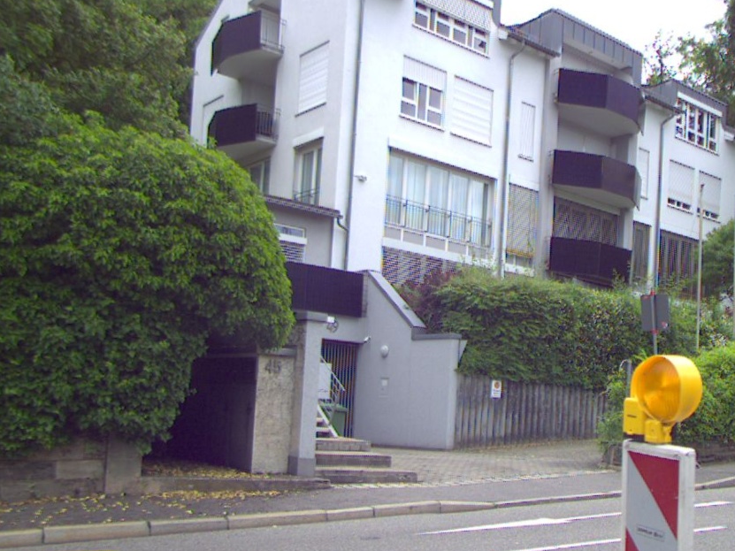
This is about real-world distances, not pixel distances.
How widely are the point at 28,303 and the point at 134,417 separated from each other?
1.70m

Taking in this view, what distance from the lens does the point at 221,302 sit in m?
10.4

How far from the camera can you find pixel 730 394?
16.0 meters

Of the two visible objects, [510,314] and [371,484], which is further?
[510,314]

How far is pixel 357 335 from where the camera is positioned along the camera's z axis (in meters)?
23.2

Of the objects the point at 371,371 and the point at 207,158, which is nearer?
the point at 207,158

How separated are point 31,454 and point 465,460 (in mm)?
7182

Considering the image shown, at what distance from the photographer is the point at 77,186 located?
9521 mm

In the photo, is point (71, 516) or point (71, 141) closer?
point (71, 516)

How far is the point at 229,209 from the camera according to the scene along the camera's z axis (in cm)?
1009

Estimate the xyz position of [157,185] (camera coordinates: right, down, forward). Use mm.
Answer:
(-2281, -926, 9889)

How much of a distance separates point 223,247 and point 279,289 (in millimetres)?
1112

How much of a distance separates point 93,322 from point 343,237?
52.1 feet

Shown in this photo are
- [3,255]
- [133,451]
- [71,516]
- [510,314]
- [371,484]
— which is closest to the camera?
[71,516]

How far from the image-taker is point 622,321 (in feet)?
73.2

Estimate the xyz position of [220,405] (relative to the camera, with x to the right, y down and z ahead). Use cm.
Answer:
(-209, 179, 1251)

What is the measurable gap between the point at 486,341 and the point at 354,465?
8.98 meters

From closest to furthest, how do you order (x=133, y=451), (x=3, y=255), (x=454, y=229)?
1. (x=3, y=255)
2. (x=133, y=451)
3. (x=454, y=229)

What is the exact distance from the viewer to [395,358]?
21894 mm

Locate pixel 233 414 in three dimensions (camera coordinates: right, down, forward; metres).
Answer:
(-1.89, 1.88, 12.31)

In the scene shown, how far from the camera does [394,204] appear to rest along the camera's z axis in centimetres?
2704

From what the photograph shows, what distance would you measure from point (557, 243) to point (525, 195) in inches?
76.2

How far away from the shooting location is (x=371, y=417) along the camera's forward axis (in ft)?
73.7
